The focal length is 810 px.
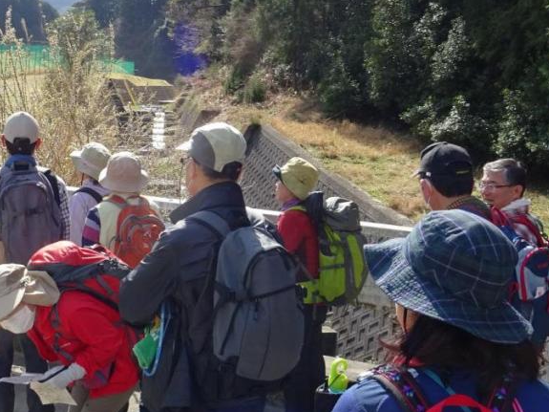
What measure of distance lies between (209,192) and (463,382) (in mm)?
1514

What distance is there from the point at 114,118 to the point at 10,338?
4468 mm

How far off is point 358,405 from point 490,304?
337 mm

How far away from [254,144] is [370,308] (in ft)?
44.0

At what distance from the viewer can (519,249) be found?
3758mm

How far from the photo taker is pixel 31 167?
14.4 feet

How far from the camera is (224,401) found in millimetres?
2846

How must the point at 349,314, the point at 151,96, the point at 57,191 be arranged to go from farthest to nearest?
the point at 151,96
the point at 349,314
the point at 57,191

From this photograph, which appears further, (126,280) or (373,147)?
(373,147)

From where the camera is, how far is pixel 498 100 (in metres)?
17.0

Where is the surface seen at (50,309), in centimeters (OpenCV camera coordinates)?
(-93, 43, 331)

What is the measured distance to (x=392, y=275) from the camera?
69.5 inches

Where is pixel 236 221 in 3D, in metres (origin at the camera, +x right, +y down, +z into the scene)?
(-0.14, 0.06, 2.96)

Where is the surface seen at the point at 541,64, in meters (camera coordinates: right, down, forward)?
(4.77, -2.52, 15.01)

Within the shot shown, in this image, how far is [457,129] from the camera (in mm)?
16724

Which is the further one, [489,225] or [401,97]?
[401,97]

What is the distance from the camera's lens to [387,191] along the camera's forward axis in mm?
14036

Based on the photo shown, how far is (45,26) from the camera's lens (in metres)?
9.77

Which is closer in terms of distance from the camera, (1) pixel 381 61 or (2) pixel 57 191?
(2) pixel 57 191

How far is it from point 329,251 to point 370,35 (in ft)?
60.4

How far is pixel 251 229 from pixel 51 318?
3.38 ft

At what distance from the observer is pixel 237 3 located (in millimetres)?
34573

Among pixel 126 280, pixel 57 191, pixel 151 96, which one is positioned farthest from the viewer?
pixel 151 96
